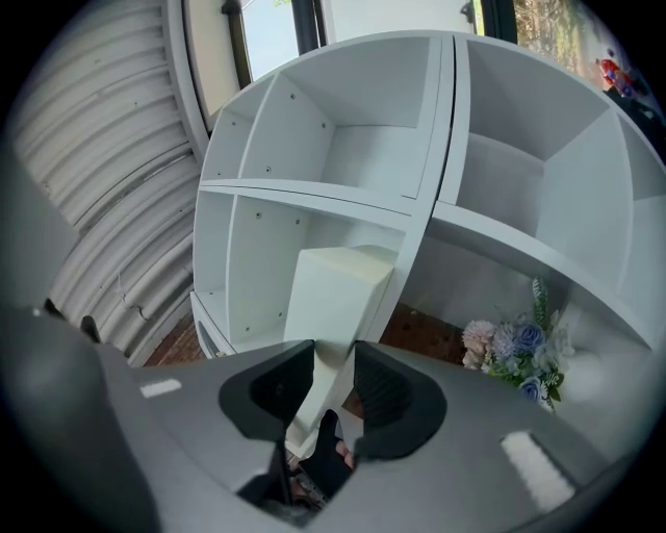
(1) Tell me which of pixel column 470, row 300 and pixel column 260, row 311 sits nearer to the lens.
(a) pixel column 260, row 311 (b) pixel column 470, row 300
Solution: (a) pixel column 260, row 311
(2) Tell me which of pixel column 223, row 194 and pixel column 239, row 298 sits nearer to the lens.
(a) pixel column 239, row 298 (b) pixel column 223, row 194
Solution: (a) pixel column 239, row 298
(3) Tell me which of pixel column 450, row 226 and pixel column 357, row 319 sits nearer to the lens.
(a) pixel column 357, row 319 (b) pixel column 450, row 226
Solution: (a) pixel column 357, row 319
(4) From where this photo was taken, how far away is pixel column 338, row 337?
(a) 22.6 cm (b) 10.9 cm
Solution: (b) 10.9 cm
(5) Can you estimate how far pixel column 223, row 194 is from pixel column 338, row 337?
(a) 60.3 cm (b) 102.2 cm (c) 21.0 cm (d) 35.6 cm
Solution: (a) 60.3 cm
